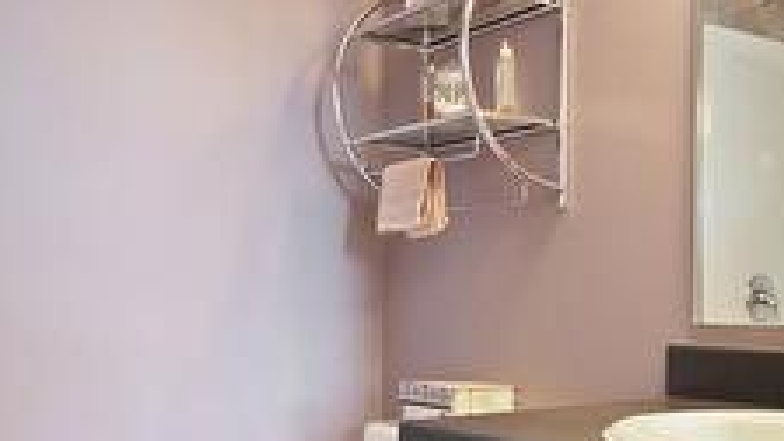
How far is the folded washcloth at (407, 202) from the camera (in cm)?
188.3
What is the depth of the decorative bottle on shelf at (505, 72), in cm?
182.2
